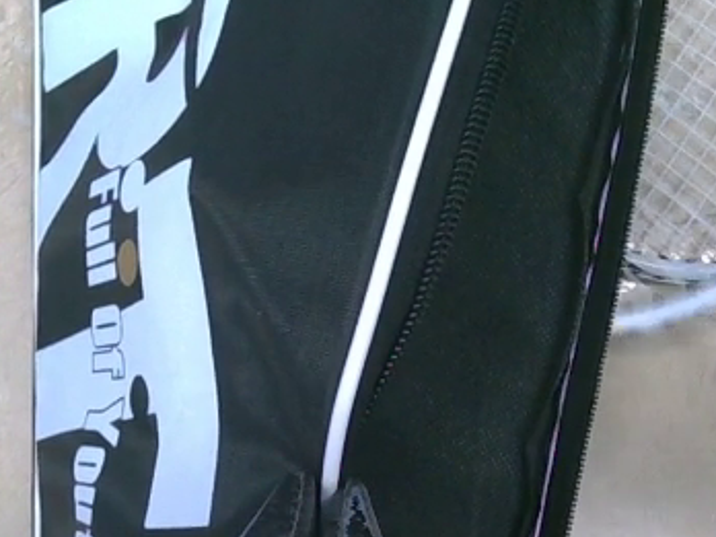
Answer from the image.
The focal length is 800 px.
Say how far the surface at (x=412, y=167) is from the surface at (x=599, y=147). (Unit: centimetres)

16.0 cm.

How far is the surface at (x=599, y=147) from where the picture was taken in centimetres?

28.5 cm.

whether the surface at (x=412, y=167) is farther from the viewer than the surface at (x=330, y=85)
(yes/no)

No.

What depth does the camera see the surface at (x=338, y=326) at in centimetres?

14.3 cm.

I want to know how far the surface at (x=159, y=445) is from the camera. (Unit: centimetres)

18.1 cm.

In this photo, does the surface at (x=217, y=404) lie less than 10 cm from the point the shot was taken from? (yes/no)

No.

Let me know the depth of the surface at (x=562, y=239). (Unit: centimetres)

27.7 cm.

How far from the surface at (x=338, y=326) is the surface at (x=330, y=85) in centimetres?

5.3 cm.

